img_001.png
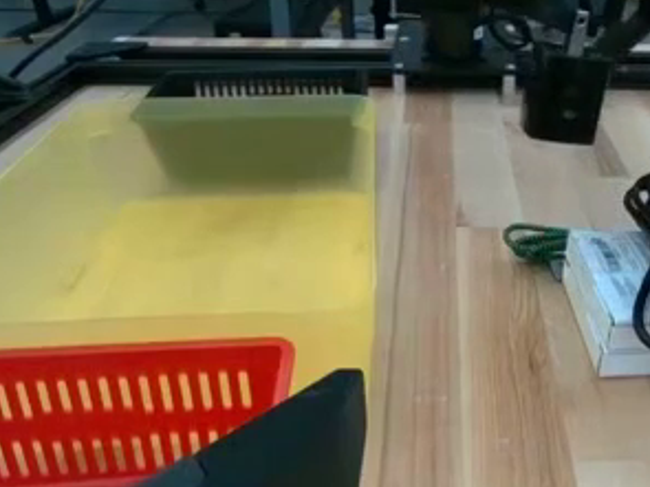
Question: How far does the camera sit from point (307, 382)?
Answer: 28.5 cm

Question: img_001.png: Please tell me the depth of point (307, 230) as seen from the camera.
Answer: 47.0 cm

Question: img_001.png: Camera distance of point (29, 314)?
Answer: 40.7 cm

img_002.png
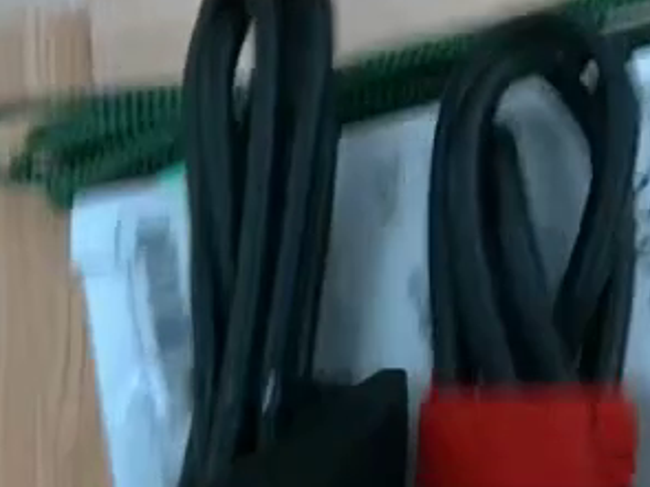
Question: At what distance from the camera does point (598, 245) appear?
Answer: 10.0 cm

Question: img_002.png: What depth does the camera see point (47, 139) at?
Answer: 16.8 cm

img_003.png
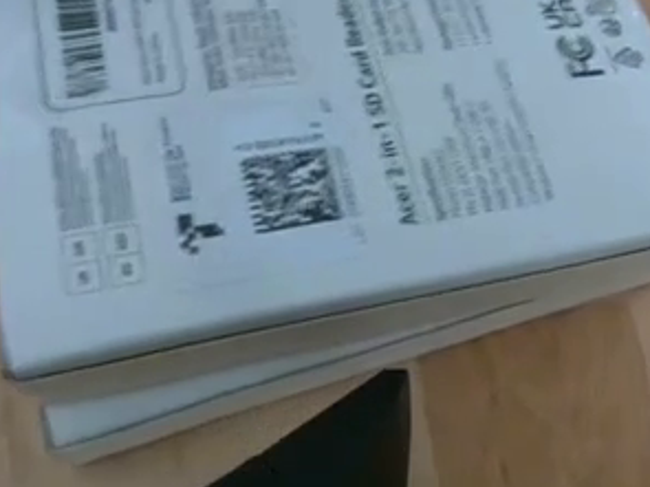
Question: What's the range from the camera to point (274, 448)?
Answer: 8.0 cm

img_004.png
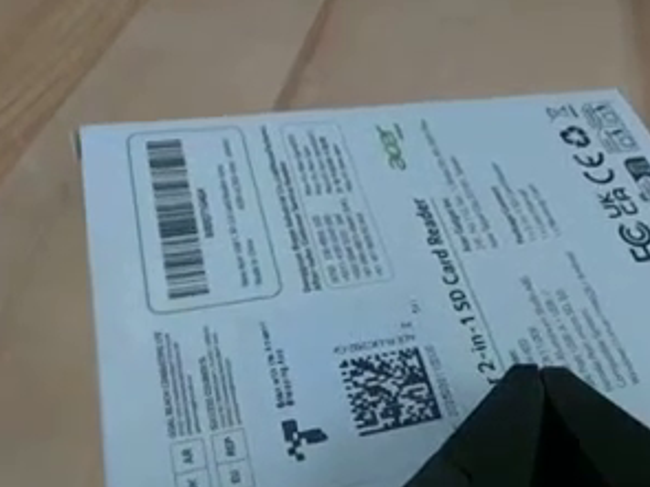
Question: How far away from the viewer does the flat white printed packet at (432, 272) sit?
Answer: 11.9 cm

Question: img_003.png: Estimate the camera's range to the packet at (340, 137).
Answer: 11.7 cm

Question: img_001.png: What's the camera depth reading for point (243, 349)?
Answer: 26.3 cm

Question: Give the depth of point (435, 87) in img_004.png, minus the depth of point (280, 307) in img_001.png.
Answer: -23.5 cm

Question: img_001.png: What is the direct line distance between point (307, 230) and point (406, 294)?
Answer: 10.0 cm

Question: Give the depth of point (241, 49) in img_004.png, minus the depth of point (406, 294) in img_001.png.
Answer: -23.0 cm

